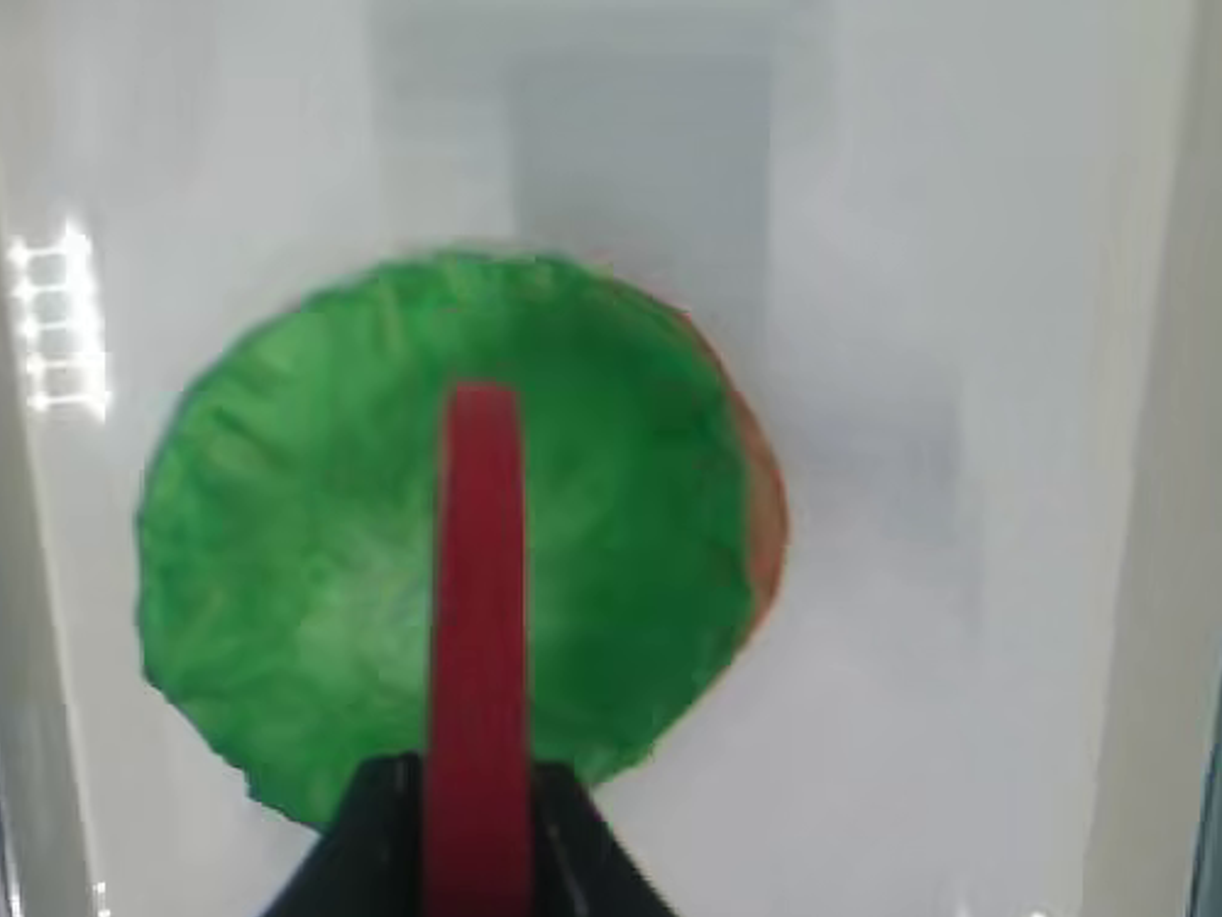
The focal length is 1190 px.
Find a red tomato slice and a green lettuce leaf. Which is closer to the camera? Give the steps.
Red tomato slice: pixel (477, 637), depth ≈ 10.0 cm
Green lettuce leaf: pixel (311, 561), depth ≈ 22.6 cm
Depths: 10.0 < 22.6
Closer: red tomato slice
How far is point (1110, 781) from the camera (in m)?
0.270
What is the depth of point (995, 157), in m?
0.234
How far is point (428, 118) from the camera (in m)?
0.226
